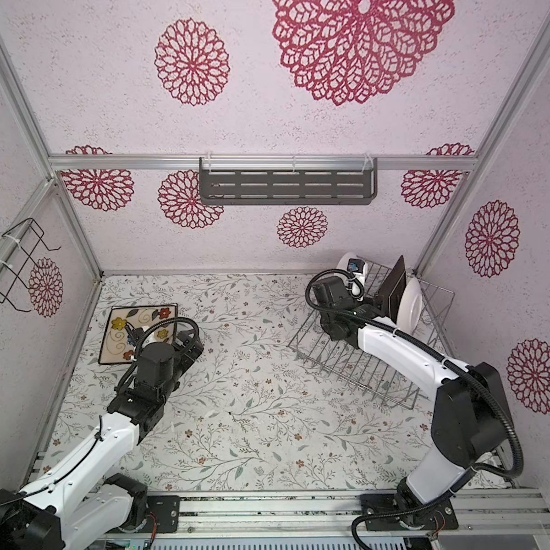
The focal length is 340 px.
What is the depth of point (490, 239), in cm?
94.2
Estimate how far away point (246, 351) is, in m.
1.03
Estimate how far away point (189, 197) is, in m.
1.05
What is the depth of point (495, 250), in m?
0.92
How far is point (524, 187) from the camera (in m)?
0.82
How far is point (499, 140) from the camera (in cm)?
88.7
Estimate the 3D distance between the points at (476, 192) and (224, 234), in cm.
76.7
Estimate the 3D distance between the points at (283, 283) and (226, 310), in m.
0.23
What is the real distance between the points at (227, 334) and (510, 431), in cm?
76.4
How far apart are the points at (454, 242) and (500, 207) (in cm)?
20.4
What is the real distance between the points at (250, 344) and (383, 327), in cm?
50.6
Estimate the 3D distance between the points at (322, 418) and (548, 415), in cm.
49.9
